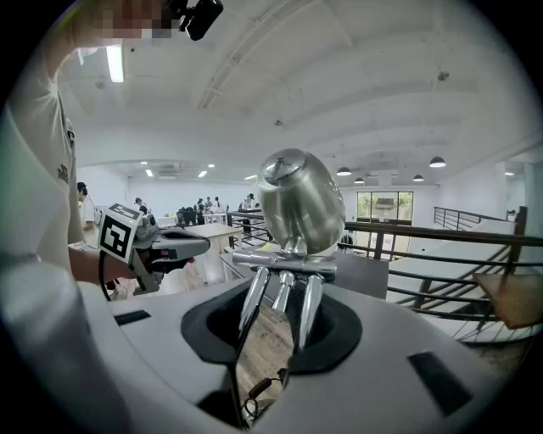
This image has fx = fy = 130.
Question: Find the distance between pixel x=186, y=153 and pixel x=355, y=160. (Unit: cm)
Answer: Estimated: 694.4 cm.

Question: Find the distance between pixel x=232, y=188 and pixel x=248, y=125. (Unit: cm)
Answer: Estimated: 459.3 cm.

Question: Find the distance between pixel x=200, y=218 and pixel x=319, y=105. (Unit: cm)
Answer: Estimated: 575.2 cm.

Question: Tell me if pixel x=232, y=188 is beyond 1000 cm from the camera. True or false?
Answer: false

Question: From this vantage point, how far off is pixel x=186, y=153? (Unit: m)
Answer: About 2.289 m.

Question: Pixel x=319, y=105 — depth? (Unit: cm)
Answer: That's 264.2 cm.

